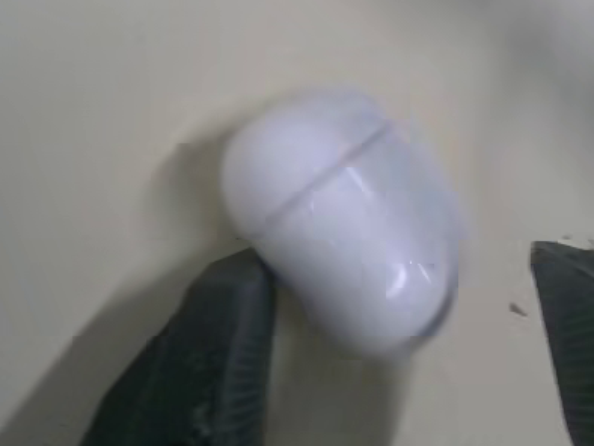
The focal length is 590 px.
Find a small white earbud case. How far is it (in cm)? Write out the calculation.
Location: (339, 217)
Edge pixels: (264, 113), (441, 321)
Apparent size = √((441 - 264)² + (321 - 113)²) = 273 px
Physical size ≈ 4.4 cm
Distance = focal length · physical size / apparent size = 590 · 4.4 / 273 = 9.5 cm
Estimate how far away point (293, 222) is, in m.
0.084
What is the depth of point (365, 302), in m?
0.087
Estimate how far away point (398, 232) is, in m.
0.091
